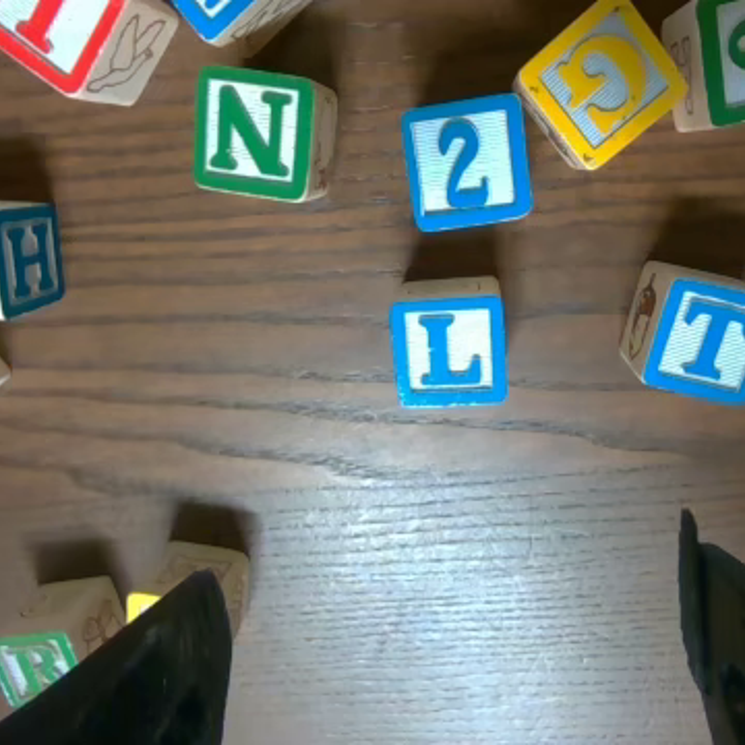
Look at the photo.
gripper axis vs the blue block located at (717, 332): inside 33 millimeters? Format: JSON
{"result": false}
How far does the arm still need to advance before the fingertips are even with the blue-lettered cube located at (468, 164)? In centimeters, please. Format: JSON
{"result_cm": 10.0}
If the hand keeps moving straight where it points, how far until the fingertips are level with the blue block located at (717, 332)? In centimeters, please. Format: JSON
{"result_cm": 9.2}
